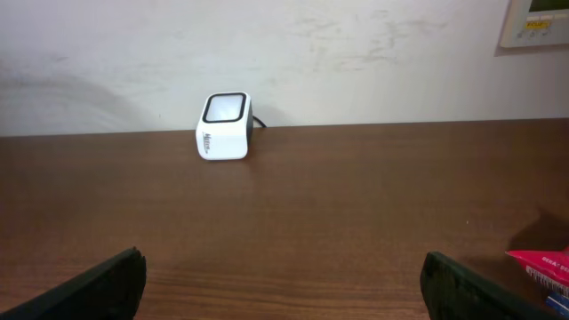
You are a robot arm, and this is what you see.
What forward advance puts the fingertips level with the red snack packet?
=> The red snack packet: 10.1 cm.
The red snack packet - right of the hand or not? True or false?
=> True
